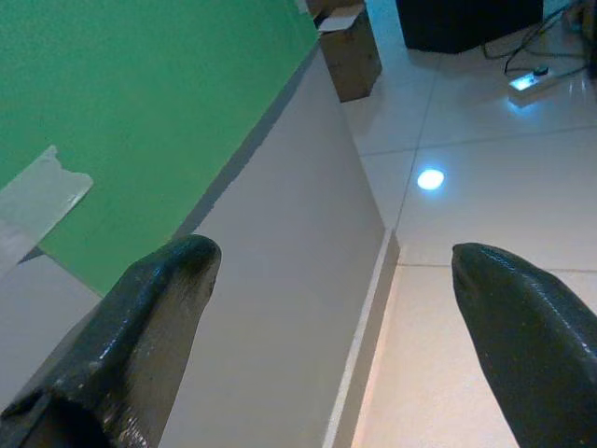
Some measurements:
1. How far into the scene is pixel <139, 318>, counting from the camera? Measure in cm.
6.5 cm
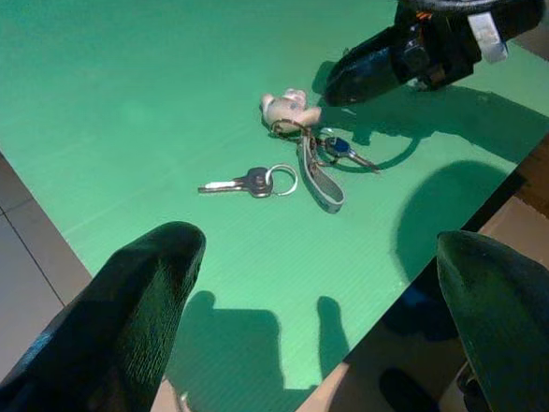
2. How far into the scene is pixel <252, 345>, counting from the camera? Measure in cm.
20.6 cm
